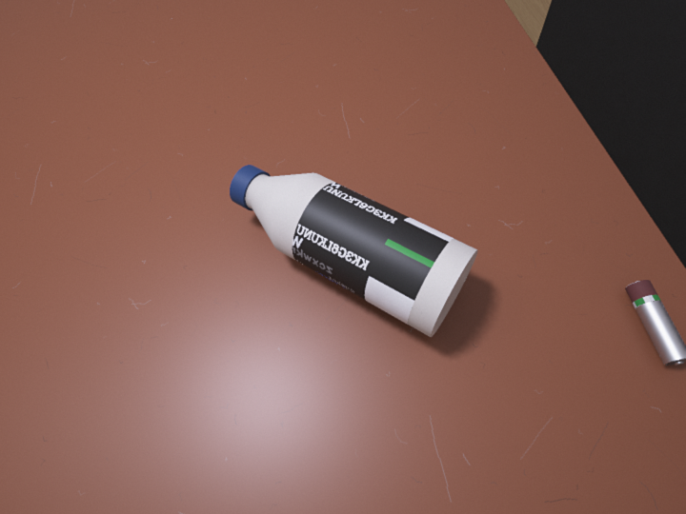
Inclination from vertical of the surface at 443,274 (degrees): 78
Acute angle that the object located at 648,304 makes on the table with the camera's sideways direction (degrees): 82
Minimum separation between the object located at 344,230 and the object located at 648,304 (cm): 10
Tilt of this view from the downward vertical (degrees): 29
